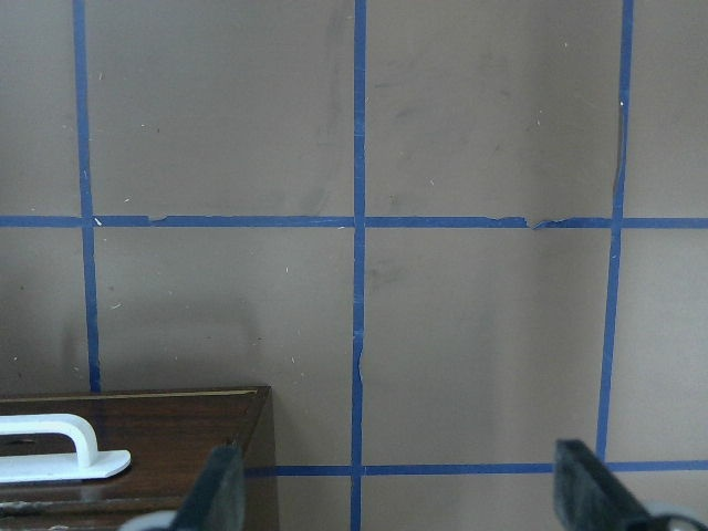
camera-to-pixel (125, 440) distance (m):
0.39
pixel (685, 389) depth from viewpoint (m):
0.49
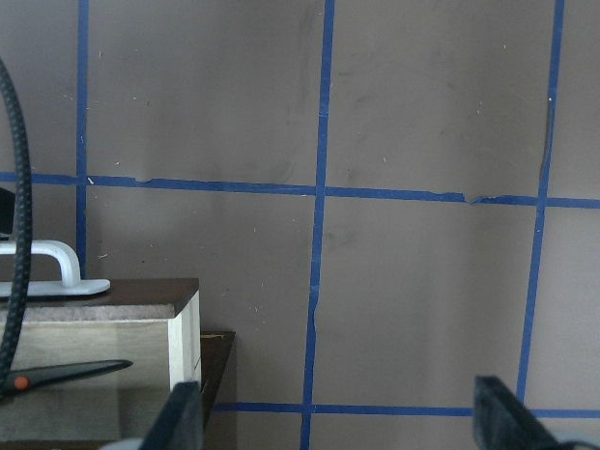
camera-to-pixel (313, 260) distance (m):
0.47
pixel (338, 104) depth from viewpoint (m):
0.46
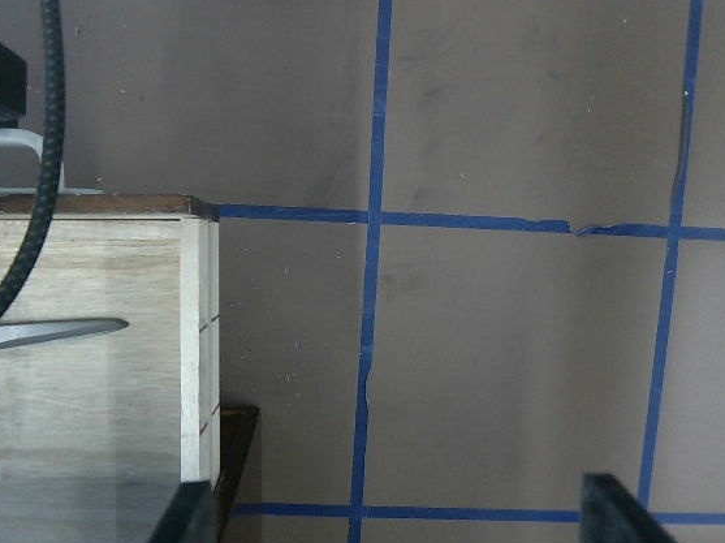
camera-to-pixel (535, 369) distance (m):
0.49
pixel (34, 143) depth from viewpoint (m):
0.33
